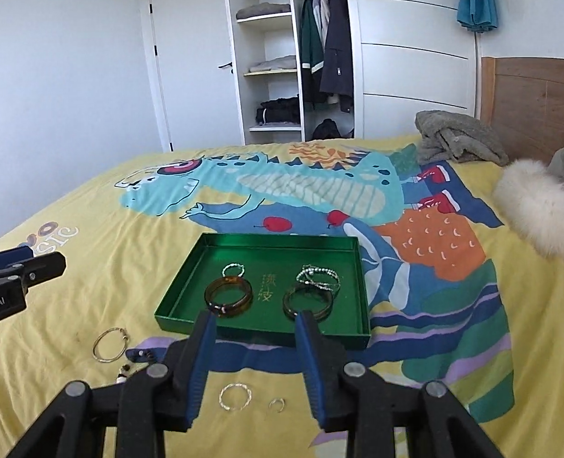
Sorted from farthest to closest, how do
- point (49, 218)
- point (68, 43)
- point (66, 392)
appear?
1. point (68, 43)
2. point (49, 218)
3. point (66, 392)

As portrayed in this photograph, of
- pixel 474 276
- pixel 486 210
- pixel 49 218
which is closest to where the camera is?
pixel 474 276

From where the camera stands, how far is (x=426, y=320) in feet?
1.140

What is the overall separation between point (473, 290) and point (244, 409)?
14.15 inches

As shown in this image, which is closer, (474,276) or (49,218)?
(474,276)

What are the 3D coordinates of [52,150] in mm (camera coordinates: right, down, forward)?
(-1579, -582, 1408)

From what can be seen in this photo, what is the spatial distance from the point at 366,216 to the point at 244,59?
4.921ft

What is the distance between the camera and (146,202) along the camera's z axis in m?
0.770

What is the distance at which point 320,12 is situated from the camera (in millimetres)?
1310

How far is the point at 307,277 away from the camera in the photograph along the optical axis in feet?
1.486

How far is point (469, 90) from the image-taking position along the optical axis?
1183 millimetres

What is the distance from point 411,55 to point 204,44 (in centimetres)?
167.8

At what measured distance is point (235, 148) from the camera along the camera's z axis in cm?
127.5

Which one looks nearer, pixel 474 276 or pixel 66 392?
pixel 66 392

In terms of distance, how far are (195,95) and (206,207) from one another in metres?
1.993

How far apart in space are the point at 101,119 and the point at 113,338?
7.052 feet

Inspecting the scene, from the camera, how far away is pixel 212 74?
209.1 centimetres

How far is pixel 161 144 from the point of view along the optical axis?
2.569m

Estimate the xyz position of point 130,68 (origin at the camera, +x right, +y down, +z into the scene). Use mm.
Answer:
(-1325, -1496, 1963)

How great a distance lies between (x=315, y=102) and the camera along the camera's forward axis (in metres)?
1.633

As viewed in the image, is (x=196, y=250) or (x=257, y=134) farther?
(x=257, y=134)

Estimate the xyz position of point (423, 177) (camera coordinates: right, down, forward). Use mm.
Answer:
(417, -153, 736)

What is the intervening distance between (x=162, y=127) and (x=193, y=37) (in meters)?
0.961
